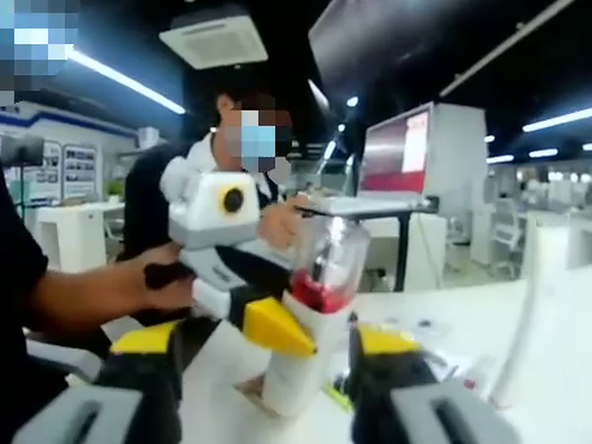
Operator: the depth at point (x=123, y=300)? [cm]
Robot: Approx. 24.2 centimeters.
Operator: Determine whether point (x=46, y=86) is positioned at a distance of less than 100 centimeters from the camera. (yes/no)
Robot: No.
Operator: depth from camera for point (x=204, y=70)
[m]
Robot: Approx. 3.265 meters.
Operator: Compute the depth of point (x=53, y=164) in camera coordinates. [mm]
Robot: Approx. 3380 millimeters.
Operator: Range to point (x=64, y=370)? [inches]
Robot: Approx. 11.2 inches.
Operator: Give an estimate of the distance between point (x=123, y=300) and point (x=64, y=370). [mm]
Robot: Approx. 274 millimeters.
